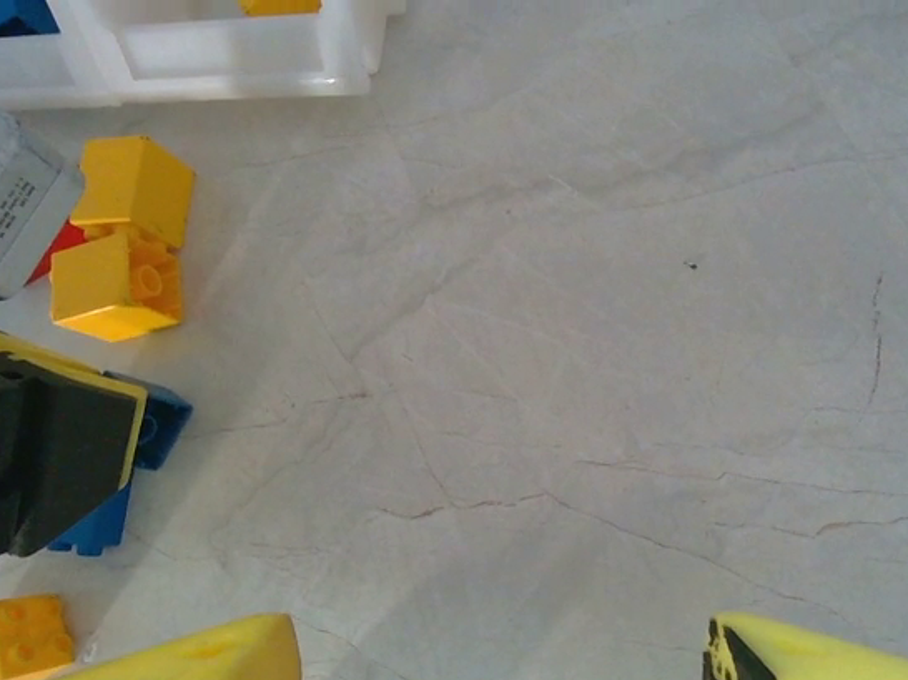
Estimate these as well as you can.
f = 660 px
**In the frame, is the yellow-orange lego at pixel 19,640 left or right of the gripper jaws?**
Left.

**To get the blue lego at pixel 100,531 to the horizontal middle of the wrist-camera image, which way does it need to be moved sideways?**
Right.

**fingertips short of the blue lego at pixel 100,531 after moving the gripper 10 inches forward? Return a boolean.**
False

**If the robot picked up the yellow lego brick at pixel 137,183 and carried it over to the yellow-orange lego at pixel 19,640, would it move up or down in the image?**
Down.

